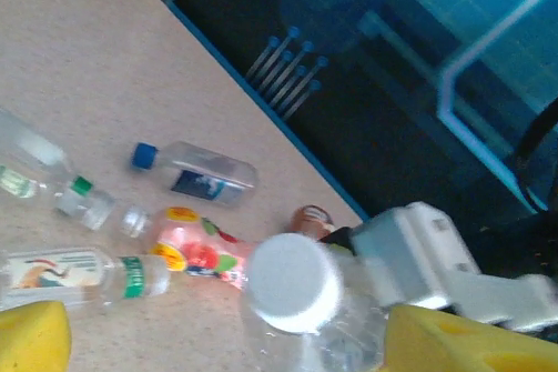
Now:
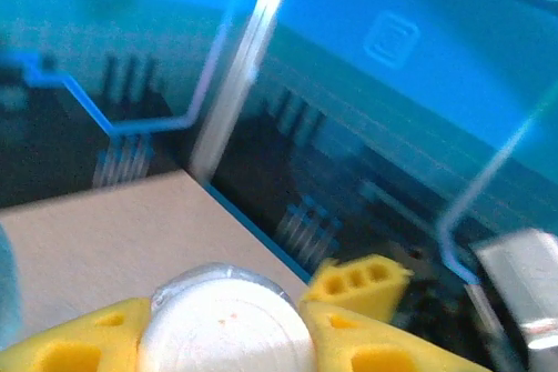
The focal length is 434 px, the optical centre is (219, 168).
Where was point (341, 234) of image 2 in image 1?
[325, 74]
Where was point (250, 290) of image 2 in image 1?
moved
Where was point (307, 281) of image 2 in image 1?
[278, 125]
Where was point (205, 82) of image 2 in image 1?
out of view
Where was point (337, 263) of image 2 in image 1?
moved
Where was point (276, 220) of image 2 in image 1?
[253, 56]
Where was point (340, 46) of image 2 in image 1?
out of view
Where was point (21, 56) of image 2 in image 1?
out of view
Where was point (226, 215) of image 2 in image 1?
[193, 42]
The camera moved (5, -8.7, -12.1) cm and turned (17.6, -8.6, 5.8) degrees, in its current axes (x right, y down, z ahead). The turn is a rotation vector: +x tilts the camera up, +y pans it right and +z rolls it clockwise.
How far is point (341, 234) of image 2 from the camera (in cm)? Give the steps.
Match in image 1: (325, 74)
Lens distortion: small
Without the rotation = (325, 74) rotated by (-17.6, 8.6, -5.8) degrees = (391, 194)
Shift in x = 391 - 341 = 50 px
Pixels from centre = 391 - 219 = 172 px
Depth = (focal length · move right - pixels from centre · move ahead) / shift = (434 · 5 - 172 · (-12.1)) / 50 = (2170 - (-2081.2)) / 50 = 4251.2 / 50 = 85.0 cm
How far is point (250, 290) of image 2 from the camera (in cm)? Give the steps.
Match in image 1: it moved, so can't triangulate
Depth by eye ≈ 7.6 cm
